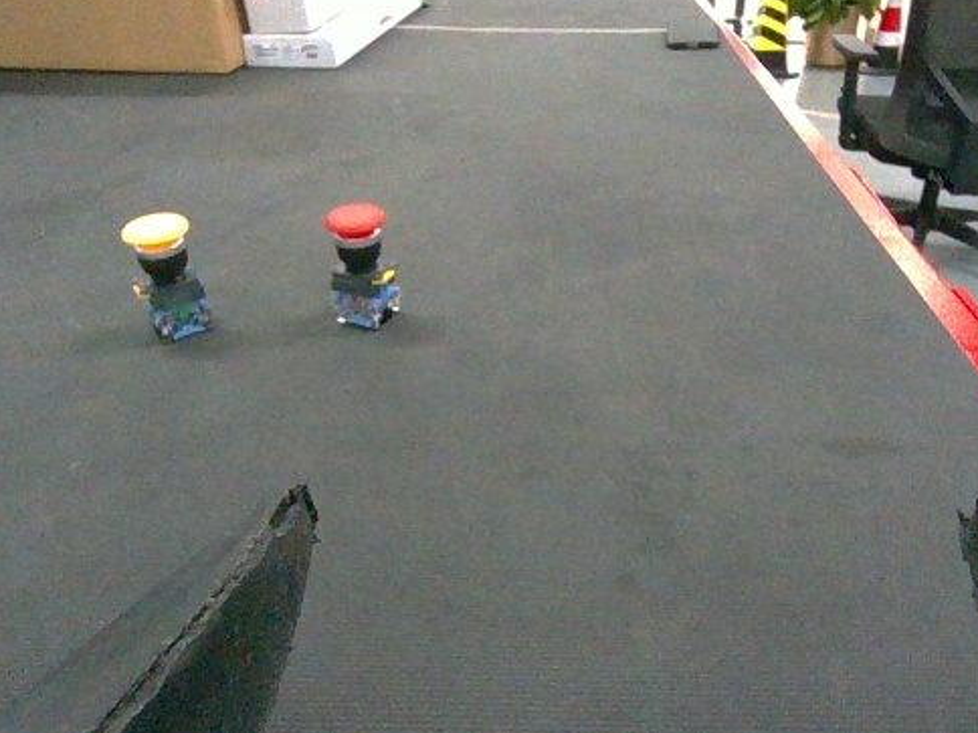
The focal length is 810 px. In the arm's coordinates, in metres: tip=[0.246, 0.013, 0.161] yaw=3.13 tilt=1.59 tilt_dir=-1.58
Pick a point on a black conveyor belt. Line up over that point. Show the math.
Black conveyor belt: at (657, 451)
Spot straight below the gripper: below the image
Offset right in the image ≈ 0.042 m
Offset up in the image ≈ 0.281 m
Image right, in the arm's axes = (cos(yaw), sin(yaw)) = (cos(3.13), sin(3.13)) = (-1.000, 0.012)
Image up, in the arm's axes = (-sin(yaw), cos(yaw)) = (-0.012, -1.000)
Move = offset right · image right + offset up · image up = 0.042 · (-1.000, 0.012) + 0.281 · (-0.012, -1.000) = (-0.045, -0.280) m
Target = tip + move = (0.246, 0.013) + (-0.045, -0.280) = (0.201, -0.267) m
Length of the move = √((-0.045)² + (-0.280)²) = 0.284 m
Lined up already (within 0.02 m)? 0.284 ≥ 0.02, so no
